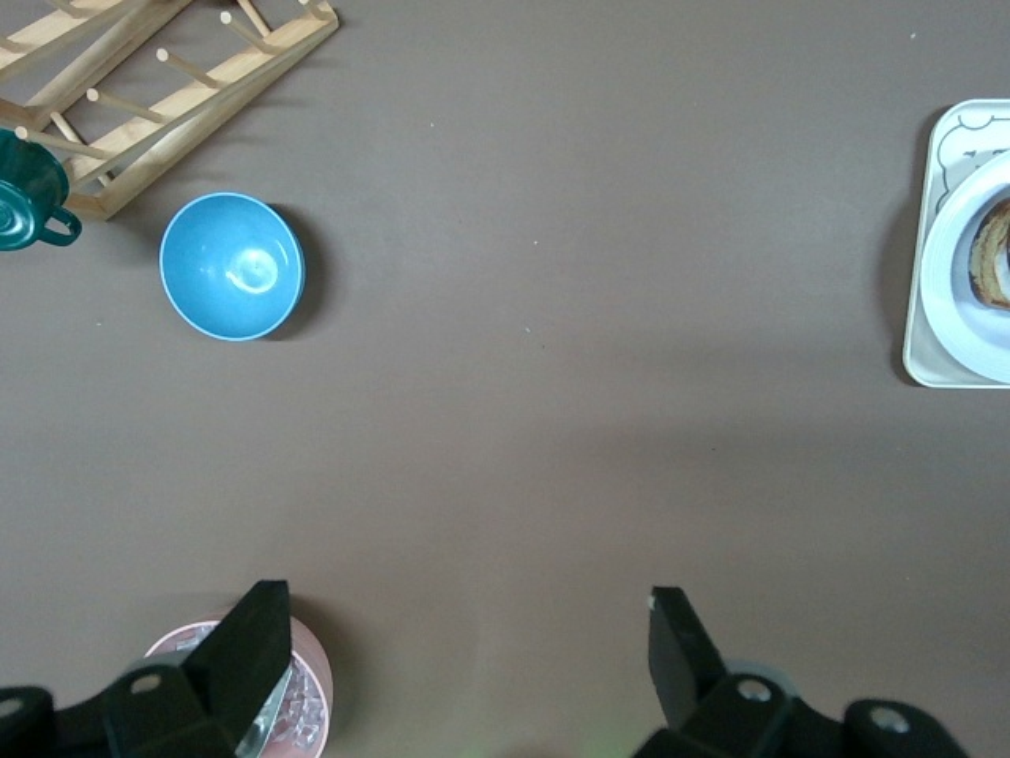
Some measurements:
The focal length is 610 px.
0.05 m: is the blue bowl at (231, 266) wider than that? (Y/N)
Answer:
Y
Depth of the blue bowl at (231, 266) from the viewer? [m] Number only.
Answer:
0.598
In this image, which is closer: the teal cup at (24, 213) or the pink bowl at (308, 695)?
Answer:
teal cup
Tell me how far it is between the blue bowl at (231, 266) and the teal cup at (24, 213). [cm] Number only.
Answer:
16.5
